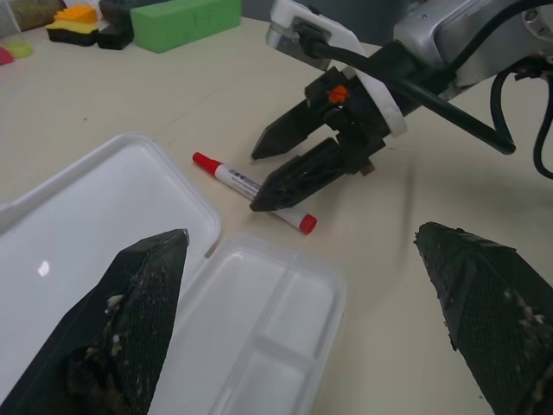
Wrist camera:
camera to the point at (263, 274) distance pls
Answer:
224 millimetres.
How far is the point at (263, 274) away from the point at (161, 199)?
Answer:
80 millimetres.
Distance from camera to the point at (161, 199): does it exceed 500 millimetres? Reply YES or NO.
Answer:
NO.
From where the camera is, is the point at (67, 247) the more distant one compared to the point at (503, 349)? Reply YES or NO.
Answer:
YES.
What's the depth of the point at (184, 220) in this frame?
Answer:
217 millimetres.
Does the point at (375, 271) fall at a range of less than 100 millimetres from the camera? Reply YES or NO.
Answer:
NO.
